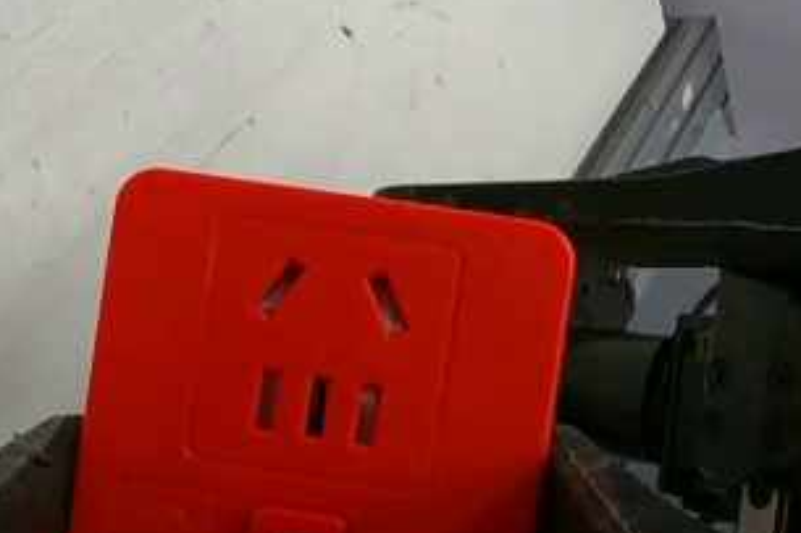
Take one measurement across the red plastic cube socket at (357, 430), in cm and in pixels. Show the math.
True size ≈ 5.7 cm
Edge pixels: (91, 393), (544, 457)
Size in the image = sqrt((544 - 91)^2 + (457 - 393)^2) = 457 px
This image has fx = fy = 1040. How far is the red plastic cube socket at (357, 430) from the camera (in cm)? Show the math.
Distance from the camera = focal length * true size / size in the image = 1040 * 5.7 / 457 = 13.0 cm
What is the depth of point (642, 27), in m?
0.59
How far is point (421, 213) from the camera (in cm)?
12.9
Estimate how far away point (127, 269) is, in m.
0.13
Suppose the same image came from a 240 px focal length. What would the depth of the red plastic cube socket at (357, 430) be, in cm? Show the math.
Distance from the camera = focal length * true size / size in the image = 240 * 5.7 / 457 = 3.0 cm
